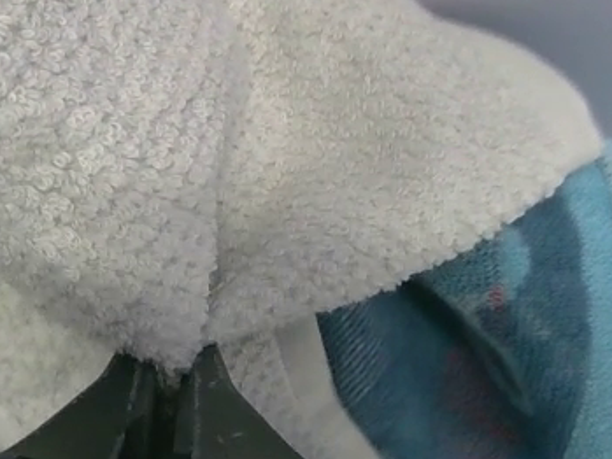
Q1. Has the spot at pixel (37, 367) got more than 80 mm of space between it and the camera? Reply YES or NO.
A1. YES

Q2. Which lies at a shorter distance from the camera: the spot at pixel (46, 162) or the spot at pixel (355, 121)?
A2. The spot at pixel (46, 162) is the nearer one.

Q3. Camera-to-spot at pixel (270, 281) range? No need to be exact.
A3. I'd estimate 127 mm.

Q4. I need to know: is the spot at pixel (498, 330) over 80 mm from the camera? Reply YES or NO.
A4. YES

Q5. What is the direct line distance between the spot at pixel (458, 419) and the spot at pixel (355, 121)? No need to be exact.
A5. About 92 mm apart.

